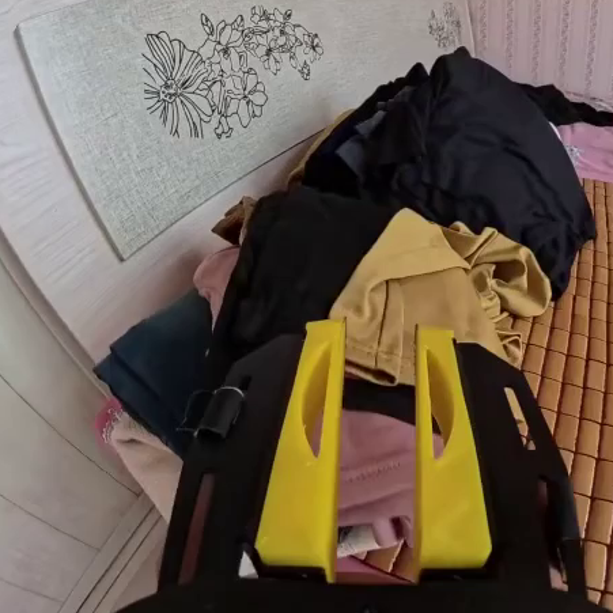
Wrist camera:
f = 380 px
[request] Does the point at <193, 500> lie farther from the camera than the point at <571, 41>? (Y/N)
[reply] N
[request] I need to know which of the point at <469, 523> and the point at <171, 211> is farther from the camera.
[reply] The point at <171, 211>
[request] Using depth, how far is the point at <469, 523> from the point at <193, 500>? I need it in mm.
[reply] 55 mm
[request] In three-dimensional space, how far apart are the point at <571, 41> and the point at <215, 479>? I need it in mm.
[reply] 1952 mm
